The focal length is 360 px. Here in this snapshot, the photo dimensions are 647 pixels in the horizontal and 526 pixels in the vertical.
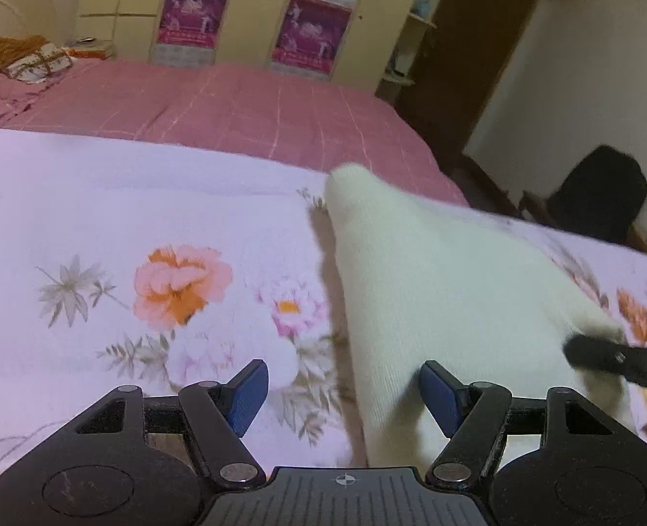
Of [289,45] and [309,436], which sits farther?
[289,45]

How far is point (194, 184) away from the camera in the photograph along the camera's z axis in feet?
0.94

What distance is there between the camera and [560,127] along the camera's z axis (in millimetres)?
2270

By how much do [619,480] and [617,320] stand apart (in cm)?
44.2

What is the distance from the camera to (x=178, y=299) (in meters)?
0.20

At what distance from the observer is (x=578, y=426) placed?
0.07 metres

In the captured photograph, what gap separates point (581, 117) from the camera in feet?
6.77

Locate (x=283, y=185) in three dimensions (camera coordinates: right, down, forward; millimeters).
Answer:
(-36, -69, 323)

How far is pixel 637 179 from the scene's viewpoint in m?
1.51

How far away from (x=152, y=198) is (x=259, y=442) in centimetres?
19.7

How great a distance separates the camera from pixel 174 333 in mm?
188

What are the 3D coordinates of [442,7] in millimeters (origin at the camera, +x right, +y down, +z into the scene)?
(834, -1898, 2107)

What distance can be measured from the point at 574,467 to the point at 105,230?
0.27 m

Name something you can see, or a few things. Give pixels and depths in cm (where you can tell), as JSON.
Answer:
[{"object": "floral bedsheet", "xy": [116, 234], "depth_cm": 22.4}, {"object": "dark chair", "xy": [599, 196], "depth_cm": 173.8}, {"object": "folded patterned cloth", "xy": [29, 60]}, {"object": "cream knitted garment", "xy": [448, 293]}, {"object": "pink quilt", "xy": [218, 99], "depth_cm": 116.8}]

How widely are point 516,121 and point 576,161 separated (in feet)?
2.68

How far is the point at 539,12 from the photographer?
7.387ft

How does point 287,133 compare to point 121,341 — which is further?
point 287,133

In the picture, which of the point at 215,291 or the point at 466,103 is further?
the point at 466,103
